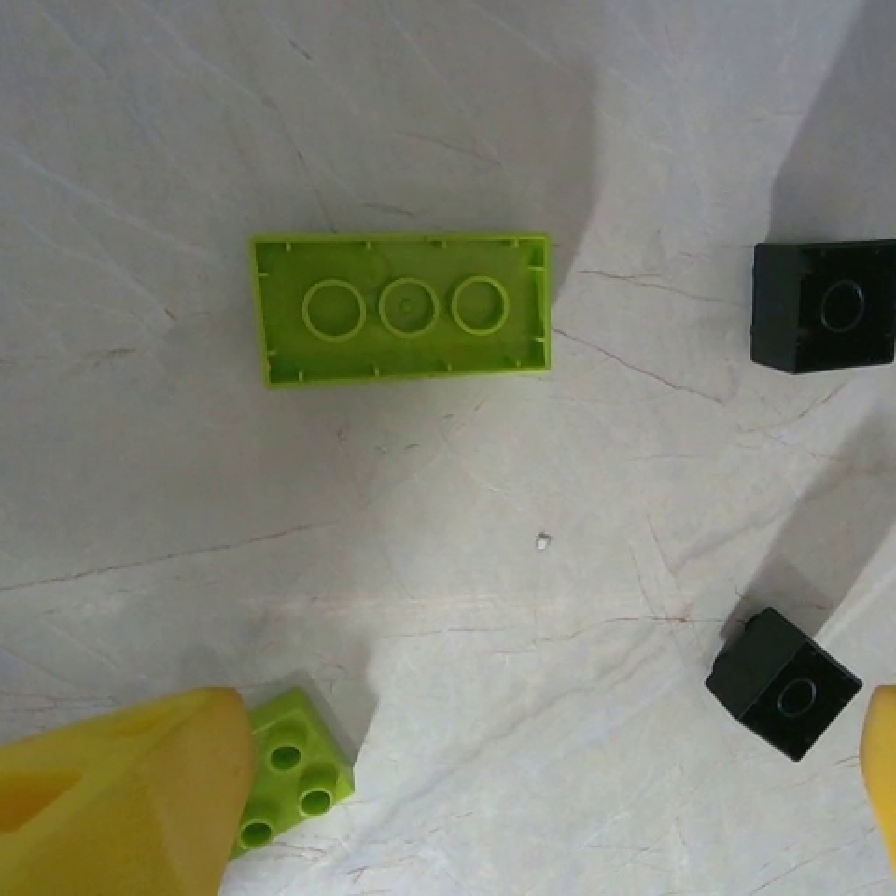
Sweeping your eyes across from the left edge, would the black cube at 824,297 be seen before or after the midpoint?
After
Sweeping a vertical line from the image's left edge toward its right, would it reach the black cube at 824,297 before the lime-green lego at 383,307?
No
